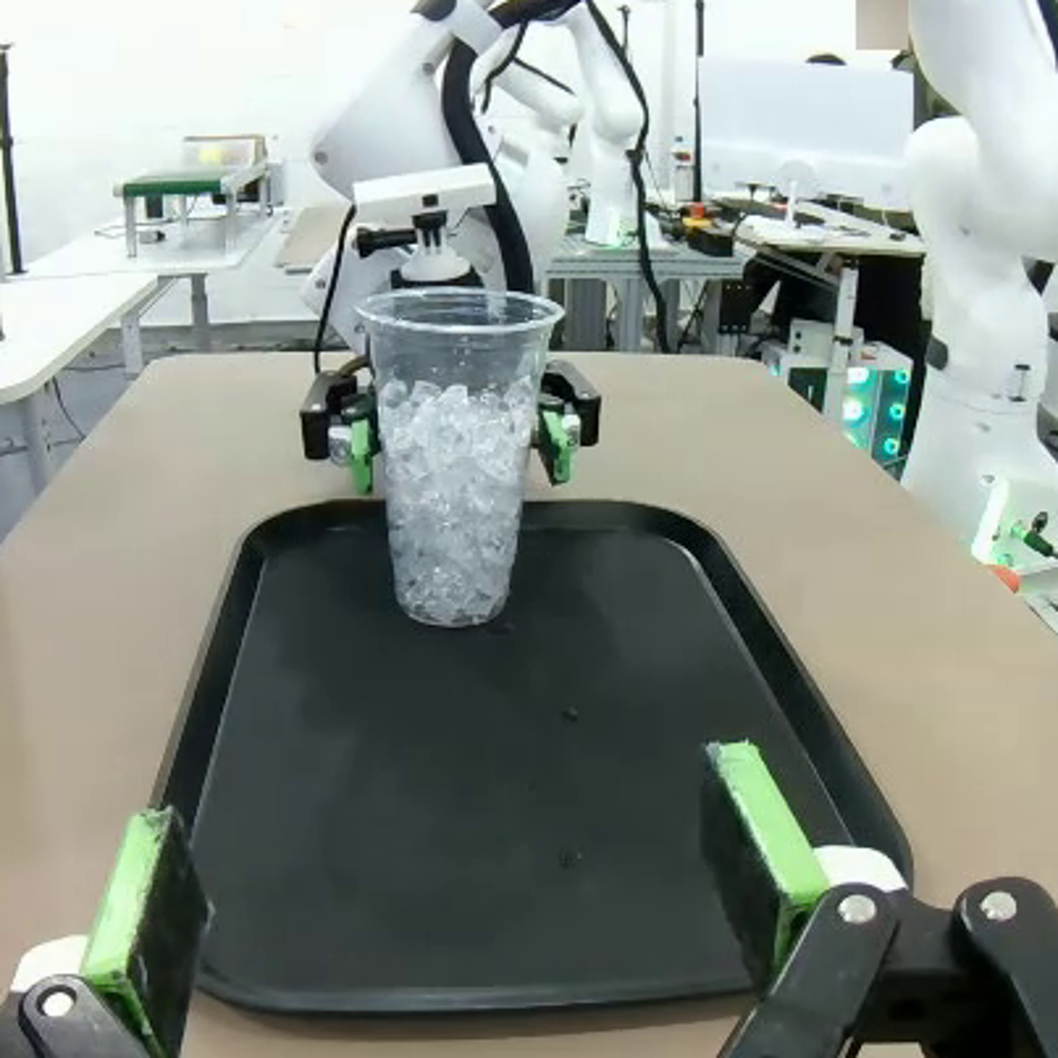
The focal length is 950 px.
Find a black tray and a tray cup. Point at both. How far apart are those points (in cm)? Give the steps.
Black tray: pixel (447, 820), depth ≈ 33.6 cm
Tray cup: pixel (458, 358), depth ≈ 38.7 cm
Difference in the image plane ≈ 17.6 cm
Depth difference = 38.7 - 33.6 = 5.1 cm
Total distance = √(difference in the image plane² + depth difference²) = √(17.6² + 5.1²) = 18.3 cm
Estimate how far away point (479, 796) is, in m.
0.347
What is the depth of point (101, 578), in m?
0.499
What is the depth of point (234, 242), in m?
2.461
